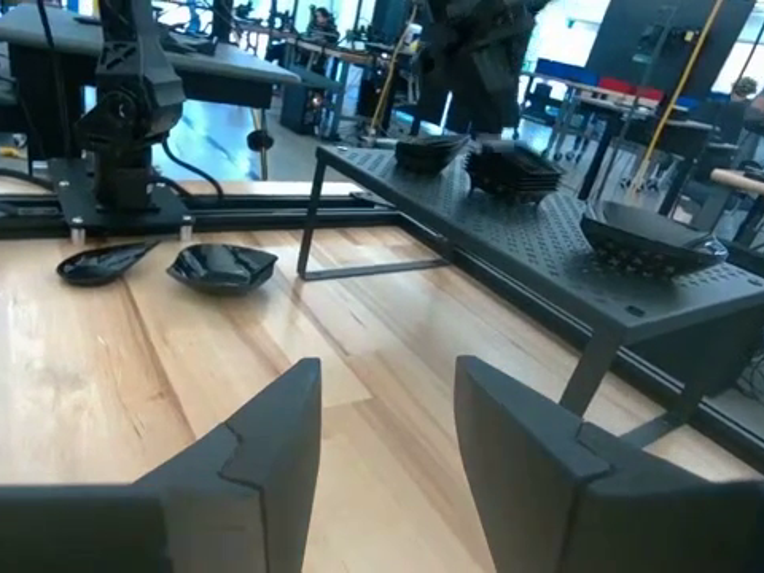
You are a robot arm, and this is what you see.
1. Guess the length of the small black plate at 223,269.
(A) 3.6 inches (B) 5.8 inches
A
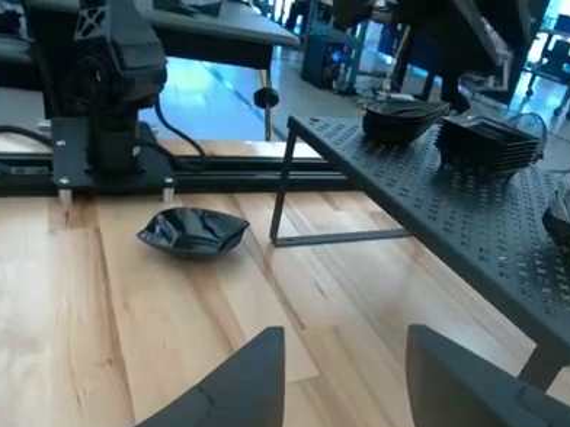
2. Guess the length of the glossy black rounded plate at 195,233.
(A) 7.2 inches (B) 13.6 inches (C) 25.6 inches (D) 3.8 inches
D
